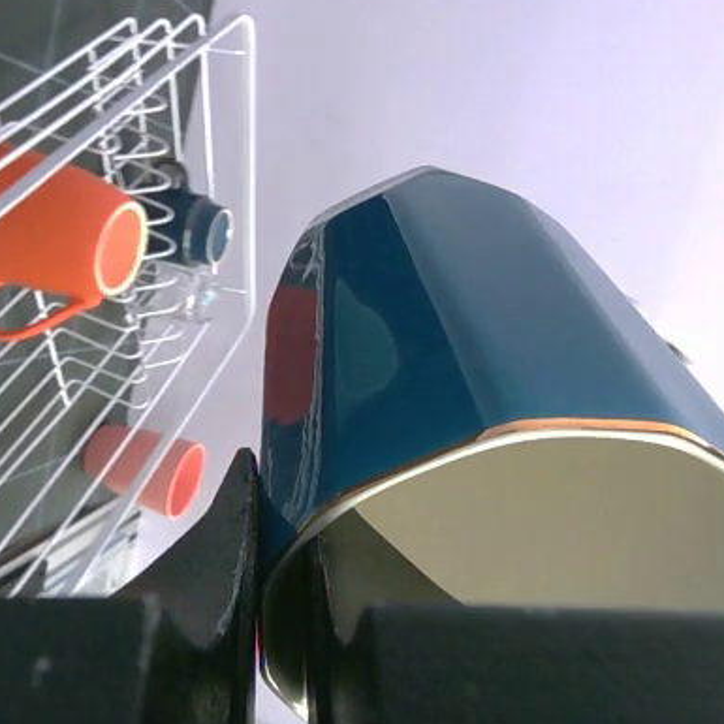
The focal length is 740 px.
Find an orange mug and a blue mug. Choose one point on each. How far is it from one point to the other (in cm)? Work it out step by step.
Orange mug: pixel (72, 241), depth ≈ 41.0 cm
Blue mug: pixel (480, 416), depth ≈ 8.9 cm
Offset in the image plane ≈ 16.6 cm
Depth offset = 41.0 - 8.9 = 32.1 cm
Total distance = sqrt(offset in the image plane^2 + depth offset^2) = sqrt(16.6^2 + 32.1^2) = 36.1 cm
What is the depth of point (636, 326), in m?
0.11
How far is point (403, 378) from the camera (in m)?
0.10
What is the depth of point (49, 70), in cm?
52.0
